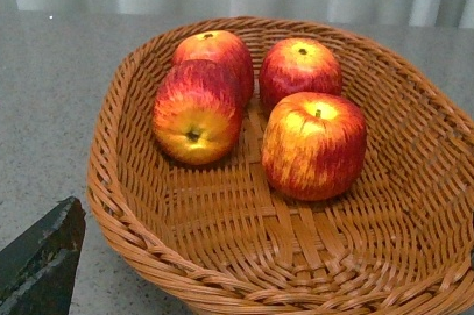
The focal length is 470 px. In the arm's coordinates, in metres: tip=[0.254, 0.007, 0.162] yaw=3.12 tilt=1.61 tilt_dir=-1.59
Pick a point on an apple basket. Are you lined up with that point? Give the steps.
Apple basket: at (311, 283)
Spot straight below the gripper: below the image
Offset right in the image ≈ 0.041 m
Offset up in the image ≈ 0.100 m
Image right, in the arm's axes = (cos(yaw), sin(yaw)) = (cos(3.12), sin(3.12)) = (-1.000, 0.022)
Image up, in the arm's axes = (-sin(yaw), cos(yaw)) = (-0.022, -1.000)
Move = offset right × image right + offset up × image up = 0.041 × (-1.000, 0.022) + 0.100 × (-0.022, -1.000) = (-0.043, -0.099) m
Goal = tip + move = (0.254, 0.007) + (-0.043, -0.099) = (0.211, -0.092) m
Length of the move = √((-0.043)² + (-0.099)²) = 0.108 m
Lined up (within 0.02 m)? 0.108 ≥ 0.02, so no
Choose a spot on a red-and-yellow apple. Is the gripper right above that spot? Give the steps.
Red-and-yellow apple: at (313, 149)
Spot straight below the gripper: below the image
Offset right in the image ≈ 0.045 m
Offset up in the image ≈ 0.155 m
Image right, in the arm's axes = (cos(yaw), sin(yaw)) = (cos(3.12), sin(3.12)) = (-1.000, 0.022)
Image up, in the arm's axes = (-sin(yaw), cos(yaw)) = (-0.022, -1.000)
Move = offset right × image right + offset up × image up = 0.045 × (-1.000, 0.022) + 0.155 × (-0.022, -1.000) = (-0.048, -0.154) m
Goal = tip + move = (0.254, 0.007) + (-0.048, -0.154) = (0.206, -0.147) m
Length of the move = √((-0.048)² + (-0.154)²) = 0.161 m
Lined up (within 0.02 m)? 0.161 ≥ 0.02, so no
